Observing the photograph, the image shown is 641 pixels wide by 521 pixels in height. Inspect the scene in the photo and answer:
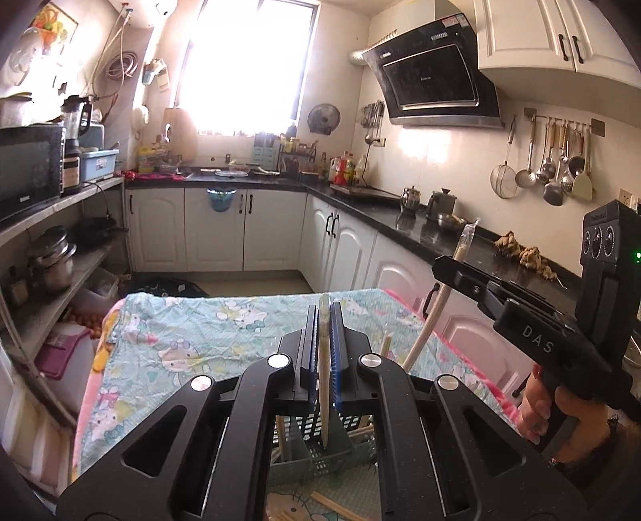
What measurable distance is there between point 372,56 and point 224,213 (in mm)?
1432

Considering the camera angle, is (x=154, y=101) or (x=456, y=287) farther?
(x=154, y=101)

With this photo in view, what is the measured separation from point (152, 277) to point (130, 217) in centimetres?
45.5

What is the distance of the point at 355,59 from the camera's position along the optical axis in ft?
5.691

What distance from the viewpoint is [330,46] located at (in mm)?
1715

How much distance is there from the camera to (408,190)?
1192mm

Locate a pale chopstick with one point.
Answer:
(324,384)

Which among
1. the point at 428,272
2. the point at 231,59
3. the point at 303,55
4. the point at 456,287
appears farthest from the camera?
the point at 303,55

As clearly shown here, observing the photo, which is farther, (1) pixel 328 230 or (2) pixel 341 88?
(2) pixel 341 88

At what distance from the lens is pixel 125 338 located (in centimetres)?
36.7

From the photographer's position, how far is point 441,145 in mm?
1229

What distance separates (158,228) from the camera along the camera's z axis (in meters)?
1.355

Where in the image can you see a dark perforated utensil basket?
(320,453)

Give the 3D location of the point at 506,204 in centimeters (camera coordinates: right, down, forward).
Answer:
(86.3, -23.5, 88.3)

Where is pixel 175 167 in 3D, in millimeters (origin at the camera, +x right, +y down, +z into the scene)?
(-1026, -624, 1461)

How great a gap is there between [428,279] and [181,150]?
1939mm

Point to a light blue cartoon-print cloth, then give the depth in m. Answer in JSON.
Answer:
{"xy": [192, 332], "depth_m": 0.447}

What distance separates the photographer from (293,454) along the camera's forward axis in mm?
205

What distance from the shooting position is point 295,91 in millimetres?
1876

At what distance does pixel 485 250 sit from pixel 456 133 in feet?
2.461
